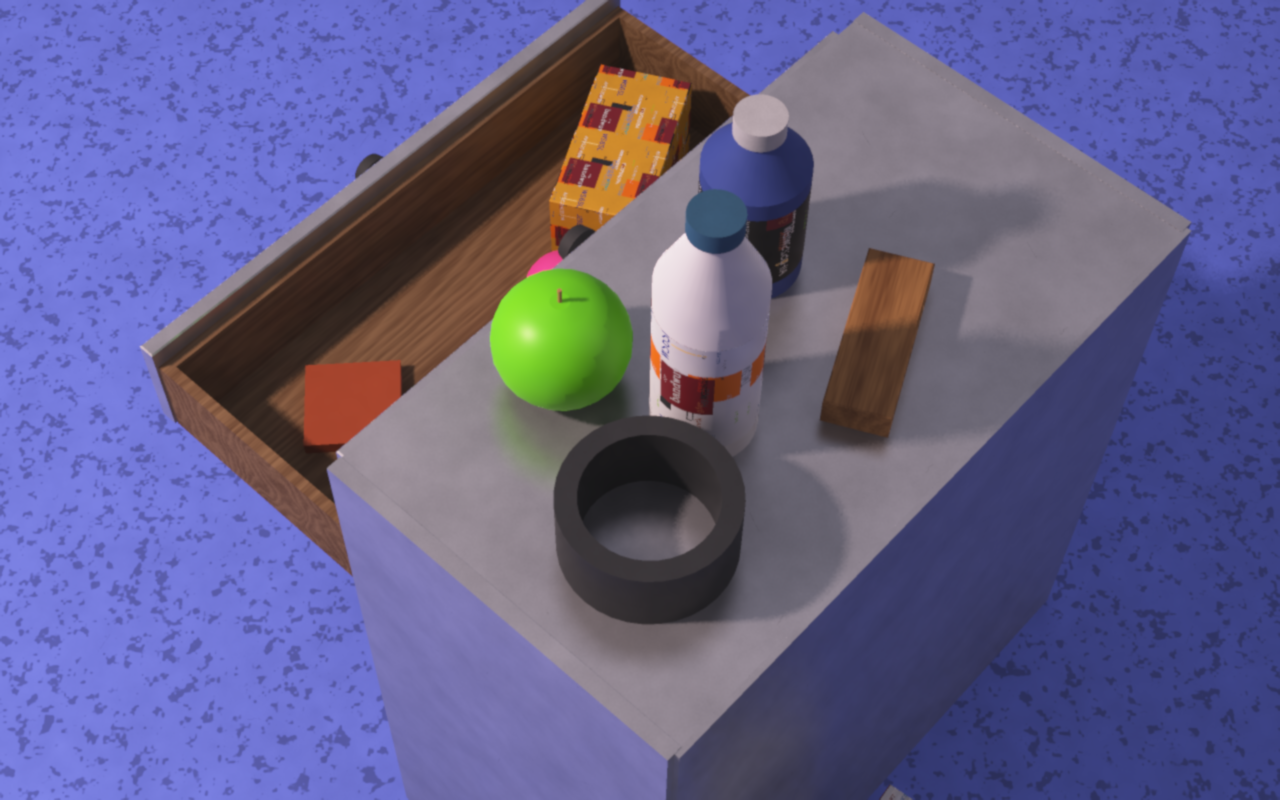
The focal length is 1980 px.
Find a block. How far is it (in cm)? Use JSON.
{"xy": [877, 343], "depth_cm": 112.1}
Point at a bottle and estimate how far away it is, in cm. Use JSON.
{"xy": [711, 323], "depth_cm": 99.2}
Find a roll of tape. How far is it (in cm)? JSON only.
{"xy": [657, 461], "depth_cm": 107.7}
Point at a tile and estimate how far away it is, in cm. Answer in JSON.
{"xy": [346, 400], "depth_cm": 133.2}
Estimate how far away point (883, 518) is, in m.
1.083
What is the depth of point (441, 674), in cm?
120.5
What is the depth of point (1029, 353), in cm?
114.4
